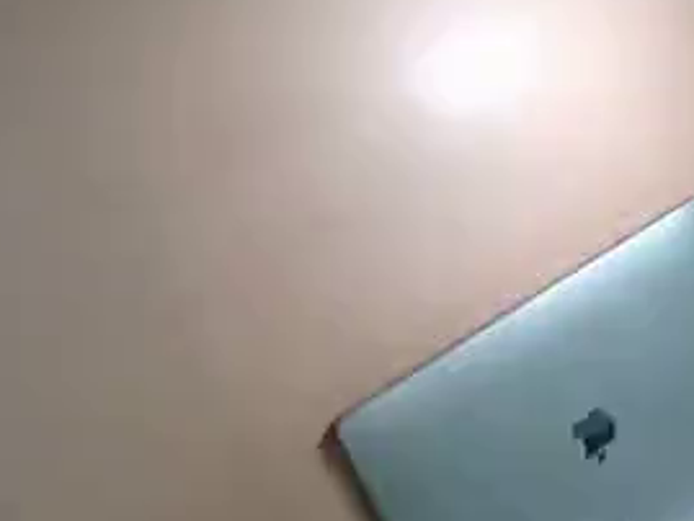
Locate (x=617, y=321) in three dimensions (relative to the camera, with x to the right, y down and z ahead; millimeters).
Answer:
(183, 41, 674)

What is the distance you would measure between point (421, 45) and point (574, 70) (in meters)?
0.108

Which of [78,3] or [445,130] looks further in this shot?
[445,130]

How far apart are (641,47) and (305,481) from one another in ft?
1.199

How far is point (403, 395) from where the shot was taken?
2.104 feet

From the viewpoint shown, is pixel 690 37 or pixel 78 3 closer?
pixel 78 3

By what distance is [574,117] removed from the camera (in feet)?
2.189

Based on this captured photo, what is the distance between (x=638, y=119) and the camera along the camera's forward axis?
2.227 ft

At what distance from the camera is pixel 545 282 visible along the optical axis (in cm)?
67.1

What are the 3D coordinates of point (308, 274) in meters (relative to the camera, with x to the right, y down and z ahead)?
(-0.024, 0.009, 0.631)

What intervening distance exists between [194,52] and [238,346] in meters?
0.182

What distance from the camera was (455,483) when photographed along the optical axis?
0.655 metres

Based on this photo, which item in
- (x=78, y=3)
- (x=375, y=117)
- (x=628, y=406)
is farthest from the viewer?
(x=628, y=406)

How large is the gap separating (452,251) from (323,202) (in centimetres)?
9.2

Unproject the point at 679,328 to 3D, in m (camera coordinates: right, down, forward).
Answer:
(0.229, 0.047, 0.687)

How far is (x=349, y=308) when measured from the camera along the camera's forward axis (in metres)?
0.639

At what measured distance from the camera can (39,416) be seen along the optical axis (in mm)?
597

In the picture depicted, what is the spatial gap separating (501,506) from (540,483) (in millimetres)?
30

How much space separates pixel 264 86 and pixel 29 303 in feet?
0.626

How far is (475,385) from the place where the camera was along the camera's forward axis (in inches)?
25.71

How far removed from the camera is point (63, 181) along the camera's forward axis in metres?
0.590

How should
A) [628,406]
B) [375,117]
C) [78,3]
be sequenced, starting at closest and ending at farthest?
1. [78,3]
2. [375,117]
3. [628,406]

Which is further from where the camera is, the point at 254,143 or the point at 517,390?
the point at 517,390
